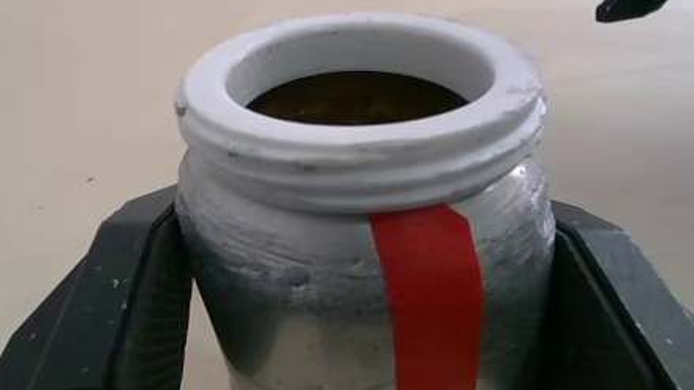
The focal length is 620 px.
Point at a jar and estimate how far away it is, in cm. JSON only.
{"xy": [364, 215], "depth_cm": 6.4}
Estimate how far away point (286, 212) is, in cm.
6.5
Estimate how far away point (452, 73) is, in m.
0.08
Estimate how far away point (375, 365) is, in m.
0.07
